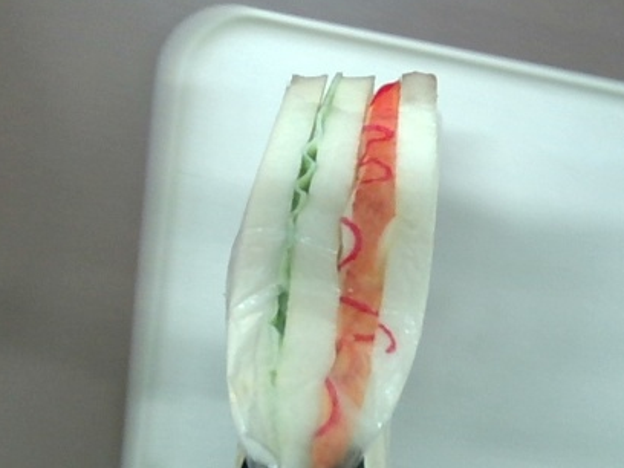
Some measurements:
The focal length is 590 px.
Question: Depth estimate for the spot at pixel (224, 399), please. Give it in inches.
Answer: 12.2 in

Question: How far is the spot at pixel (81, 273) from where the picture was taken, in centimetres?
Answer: 30.3 cm

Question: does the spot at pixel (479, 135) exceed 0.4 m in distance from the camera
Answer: no

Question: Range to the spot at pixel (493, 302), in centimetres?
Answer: 28.5 cm

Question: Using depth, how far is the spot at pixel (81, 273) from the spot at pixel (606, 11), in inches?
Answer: 10.8 in

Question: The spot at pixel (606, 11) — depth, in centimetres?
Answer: 25.2 cm

